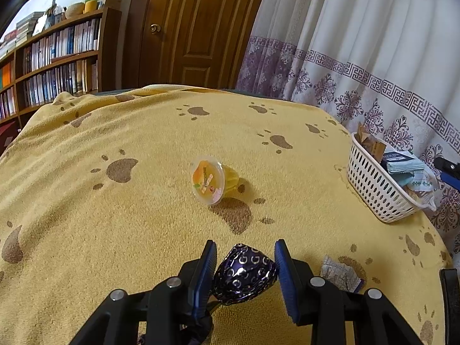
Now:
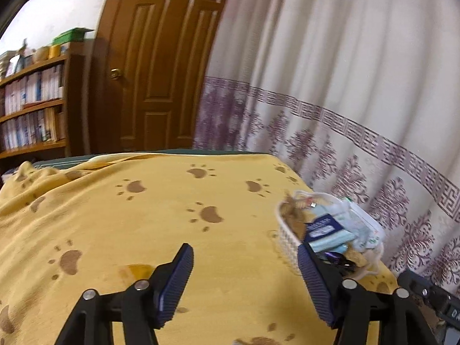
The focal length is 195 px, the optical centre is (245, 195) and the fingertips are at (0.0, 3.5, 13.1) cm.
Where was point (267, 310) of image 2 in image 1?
[347, 231]
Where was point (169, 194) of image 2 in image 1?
[236, 120]
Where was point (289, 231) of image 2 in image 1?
[368, 154]
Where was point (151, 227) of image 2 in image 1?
[223, 142]
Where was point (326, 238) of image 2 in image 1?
[402, 162]
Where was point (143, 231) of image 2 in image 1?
[216, 144]
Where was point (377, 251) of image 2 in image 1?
[430, 195]
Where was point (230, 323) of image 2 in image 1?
[318, 238]
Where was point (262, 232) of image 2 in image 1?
[329, 164]
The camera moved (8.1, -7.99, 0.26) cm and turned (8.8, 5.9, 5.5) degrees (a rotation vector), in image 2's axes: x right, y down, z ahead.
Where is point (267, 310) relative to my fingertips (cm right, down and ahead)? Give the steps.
In image 1: (347, 231)
Lens distortion: too large to triangulate
Depth by eye ≈ 21.4 cm
Right of the camera ≈ 2.8 cm
Down from the camera ≈ 14.6 cm
Offset = (right, down, depth) - fingertips = (2.8, 14.6, 21.4) - (0.0, 3.5, 13.1) = (2.8, 11.1, 8.3) cm
Between the fingers? no
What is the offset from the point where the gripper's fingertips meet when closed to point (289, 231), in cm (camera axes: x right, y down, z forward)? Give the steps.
In image 1: (368, 154)
Lens distortion: too large to triangulate
Depth by eye ≈ 23.9 cm
Right of the camera ≈ 5.5 cm
Down from the camera ≈ 4.6 cm
Offset = (right, down, depth) - fingertips = (5.5, 4.6, 23.9) - (0.0, 3.5, 13.1) = (5.5, 1.1, 10.8) cm
Between the fingers? no
